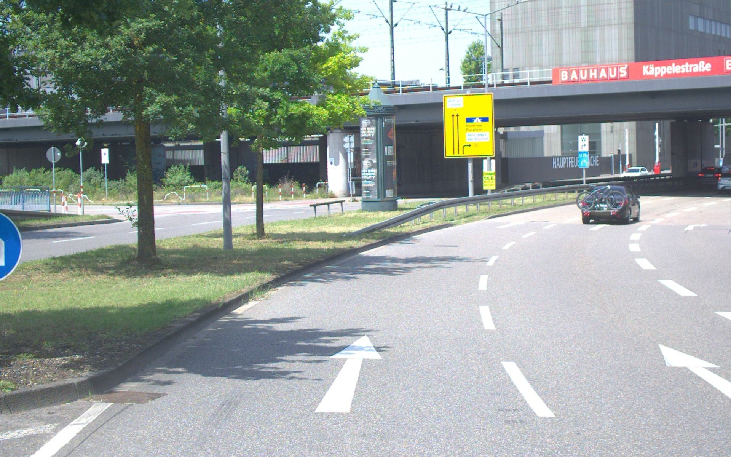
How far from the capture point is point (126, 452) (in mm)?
7985

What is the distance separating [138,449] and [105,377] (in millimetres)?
2275

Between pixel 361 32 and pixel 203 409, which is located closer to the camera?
pixel 203 409

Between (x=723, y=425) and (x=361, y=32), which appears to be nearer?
(x=723, y=425)

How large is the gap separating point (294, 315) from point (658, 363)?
215 inches

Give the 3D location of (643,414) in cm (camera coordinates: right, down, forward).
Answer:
(206, 139, 959)

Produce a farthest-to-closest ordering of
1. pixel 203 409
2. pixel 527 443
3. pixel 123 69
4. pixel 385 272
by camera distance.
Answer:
pixel 385 272 > pixel 123 69 > pixel 203 409 > pixel 527 443

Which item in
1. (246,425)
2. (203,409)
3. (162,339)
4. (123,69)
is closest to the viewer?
(246,425)

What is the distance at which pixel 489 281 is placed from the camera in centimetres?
2303

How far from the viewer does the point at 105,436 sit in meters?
8.50

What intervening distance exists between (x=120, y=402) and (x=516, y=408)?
2.98 meters

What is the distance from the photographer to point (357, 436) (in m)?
8.58

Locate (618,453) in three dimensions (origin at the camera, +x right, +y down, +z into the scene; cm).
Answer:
(160, 143, 819)

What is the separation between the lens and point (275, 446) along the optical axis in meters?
8.30

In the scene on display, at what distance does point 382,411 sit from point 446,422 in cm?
58

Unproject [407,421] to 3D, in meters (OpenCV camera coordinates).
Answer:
(0.31, 1.38, 9.16)

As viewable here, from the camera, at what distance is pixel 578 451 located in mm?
8253

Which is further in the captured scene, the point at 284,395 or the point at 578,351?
the point at 578,351

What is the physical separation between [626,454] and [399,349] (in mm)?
5409

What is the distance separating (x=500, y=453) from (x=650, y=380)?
12.5 ft

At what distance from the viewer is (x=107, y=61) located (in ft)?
63.6

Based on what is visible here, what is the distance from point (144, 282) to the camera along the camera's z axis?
20.3 meters

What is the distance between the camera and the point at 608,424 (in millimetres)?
9096
